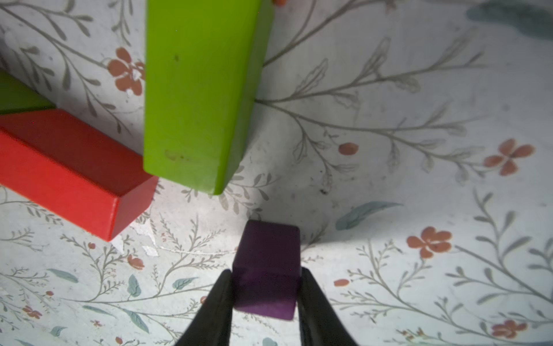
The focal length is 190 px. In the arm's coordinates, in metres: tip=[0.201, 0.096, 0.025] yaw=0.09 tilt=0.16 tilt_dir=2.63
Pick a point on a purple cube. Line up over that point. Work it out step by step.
Purple cube: at (265, 264)
Spot straight below the gripper: (269, 280)
Gap right in the image ~ 0.000 m
Gap up in the image ~ 0.017 m
Image right, in the arm's axes = (cos(yaw), sin(yaw)) = (cos(0.09), sin(0.09)) = (0.996, 0.090)
Image up, in the arm's axes = (-sin(yaw), cos(yaw)) = (-0.090, 0.996)
Move = gap right * image right + gap up * image up = 0.000 * (0.996, 0.090) + 0.017 * (-0.090, 0.996) = (-0.002, 0.017) m
Target = tip + move = (0.201, 0.096) + (-0.002, 0.017) = (0.199, 0.113) m
Length of the move = sqrt((-0.002)**2 + 0.017**2) = 0.017 m
Lined up already (within 0.02 m)? 0.017 < 0.02, so yes
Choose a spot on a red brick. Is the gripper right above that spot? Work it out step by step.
Red brick: at (75, 174)
Spot straight below the gripper: (269, 280)
Gap right in the image ~ -0.079 m
Gap up in the image ~ 0.050 m
Image right, in the arm's axes = (cos(yaw), sin(yaw)) = (cos(0.09), sin(0.09)) = (0.996, 0.090)
Image up, in the arm's axes = (-sin(yaw), cos(yaw)) = (-0.090, 0.996)
Move = gap right * image right + gap up * image up = -0.079 * (0.996, 0.090) + 0.050 * (-0.090, 0.996) = (-0.083, 0.043) m
Target = tip + move = (0.201, 0.096) + (-0.083, 0.043) = (0.118, 0.139) m
Length of the move = sqrt((-0.083)**2 + 0.043**2) = 0.093 m
Lined up (within 0.02 m)? 0.093 >= 0.02, so no
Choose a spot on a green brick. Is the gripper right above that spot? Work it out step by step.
Green brick: at (197, 89)
Spot straight below the gripper: (269, 280)
Gap right in the image ~ -0.021 m
Gap up in the image ~ 0.081 m
Image right, in the arm's axes = (cos(yaw), sin(yaw)) = (cos(0.09), sin(0.09)) = (0.996, 0.090)
Image up, in the arm's axes = (-sin(yaw), cos(yaw)) = (-0.090, 0.996)
Move = gap right * image right + gap up * image up = -0.021 * (0.996, 0.090) + 0.081 * (-0.090, 0.996) = (-0.028, 0.079) m
Target = tip + move = (0.201, 0.096) + (-0.028, 0.079) = (0.173, 0.175) m
Length of the move = sqrt((-0.028)**2 + 0.079**2) = 0.084 m
Lined up (within 0.02 m)? 0.084 >= 0.02, so no
